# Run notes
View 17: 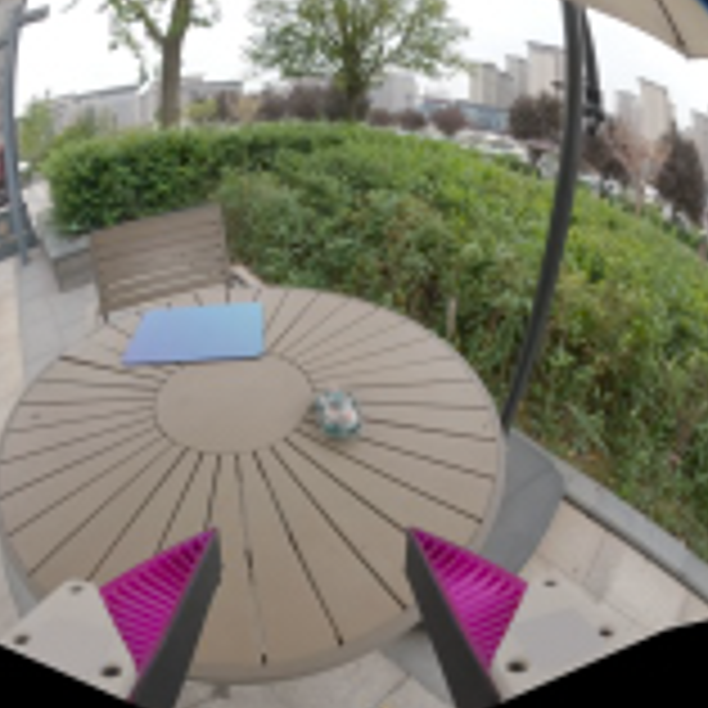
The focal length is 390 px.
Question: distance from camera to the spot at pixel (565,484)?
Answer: I'd estimate 138.0cm.

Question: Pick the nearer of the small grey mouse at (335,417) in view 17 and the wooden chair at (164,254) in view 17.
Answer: Pretty sure it's the small grey mouse.

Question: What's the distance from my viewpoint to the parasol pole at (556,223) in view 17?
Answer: 82.7cm from the camera.

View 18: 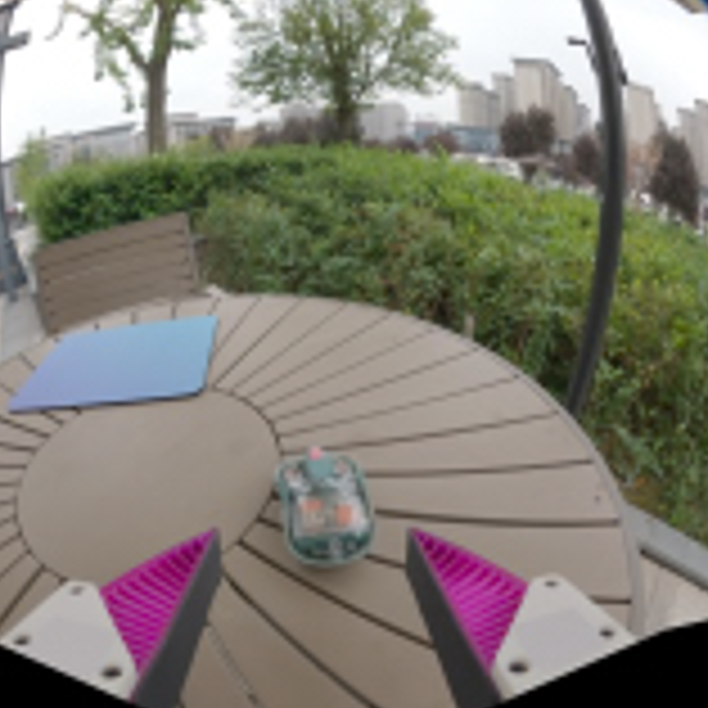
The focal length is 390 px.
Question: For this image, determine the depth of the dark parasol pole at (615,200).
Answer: I'd say 55.9cm.

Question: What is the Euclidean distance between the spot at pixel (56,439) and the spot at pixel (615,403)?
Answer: ~152.7cm

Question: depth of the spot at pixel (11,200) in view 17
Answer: The depth is 303.8cm.

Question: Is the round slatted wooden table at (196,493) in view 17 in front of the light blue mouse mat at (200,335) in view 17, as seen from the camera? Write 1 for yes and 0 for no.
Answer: 1

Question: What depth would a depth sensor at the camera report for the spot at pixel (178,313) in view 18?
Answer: Estimated at 57.4cm.

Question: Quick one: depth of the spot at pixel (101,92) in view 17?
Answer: Estimated at 352.0cm.

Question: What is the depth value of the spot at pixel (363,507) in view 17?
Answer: Maybe 43.2cm.

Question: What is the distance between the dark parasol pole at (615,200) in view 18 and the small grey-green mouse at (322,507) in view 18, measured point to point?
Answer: roughly 71.5cm

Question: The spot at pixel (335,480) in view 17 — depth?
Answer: The camera is 46.6cm from the spot at pixel (335,480) in view 17.

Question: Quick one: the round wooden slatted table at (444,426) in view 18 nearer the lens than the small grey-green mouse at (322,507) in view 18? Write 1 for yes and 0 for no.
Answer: 0

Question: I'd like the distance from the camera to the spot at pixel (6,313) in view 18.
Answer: It's 281.8cm away.

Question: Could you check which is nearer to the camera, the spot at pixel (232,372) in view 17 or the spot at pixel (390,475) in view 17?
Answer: The spot at pixel (390,475) in view 17 is the nearer one.

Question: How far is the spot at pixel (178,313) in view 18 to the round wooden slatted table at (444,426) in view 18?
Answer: Approximately 44.2cm.

